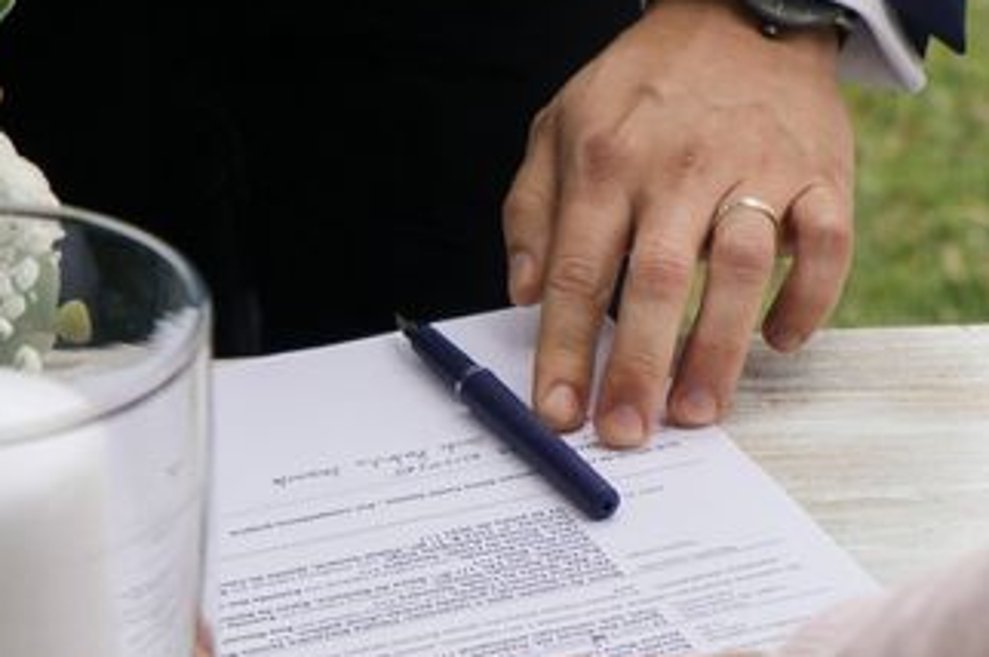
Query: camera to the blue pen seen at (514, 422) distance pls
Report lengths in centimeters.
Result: I'd estimate 166 cm.
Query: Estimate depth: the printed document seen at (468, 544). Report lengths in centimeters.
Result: It's 159 cm away.
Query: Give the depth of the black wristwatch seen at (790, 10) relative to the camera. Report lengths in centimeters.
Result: Approximately 183 cm.
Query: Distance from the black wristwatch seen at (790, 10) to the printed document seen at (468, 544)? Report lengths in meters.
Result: 0.34 m
